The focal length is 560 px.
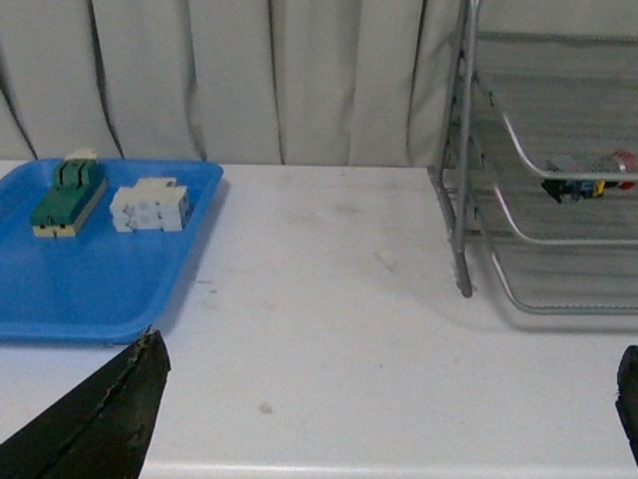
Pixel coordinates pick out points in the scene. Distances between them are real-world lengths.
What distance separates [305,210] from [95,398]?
23.10 inches

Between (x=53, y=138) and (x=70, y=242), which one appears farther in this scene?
(x=53, y=138)

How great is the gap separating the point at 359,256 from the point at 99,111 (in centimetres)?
39.1

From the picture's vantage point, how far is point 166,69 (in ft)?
2.198

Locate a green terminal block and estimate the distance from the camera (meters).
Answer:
(70,196), 0.622 meters

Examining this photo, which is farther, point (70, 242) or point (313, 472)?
point (70, 242)

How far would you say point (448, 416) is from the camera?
410mm

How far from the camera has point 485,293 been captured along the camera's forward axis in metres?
0.529

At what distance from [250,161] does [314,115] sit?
11.0cm

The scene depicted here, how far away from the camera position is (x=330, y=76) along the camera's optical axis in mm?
678

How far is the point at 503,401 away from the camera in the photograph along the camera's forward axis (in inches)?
16.62

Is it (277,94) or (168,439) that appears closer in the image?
(168,439)

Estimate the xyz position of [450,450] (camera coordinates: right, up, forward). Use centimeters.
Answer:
(9.1, -14.6, 38.6)

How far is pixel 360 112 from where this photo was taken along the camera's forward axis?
0.689m

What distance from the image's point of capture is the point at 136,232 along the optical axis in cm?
61.4

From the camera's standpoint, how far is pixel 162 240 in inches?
23.57

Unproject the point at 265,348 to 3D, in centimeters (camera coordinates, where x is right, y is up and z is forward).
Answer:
(-4.4, -9.1, 46.9)

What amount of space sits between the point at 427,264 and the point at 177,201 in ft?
0.883
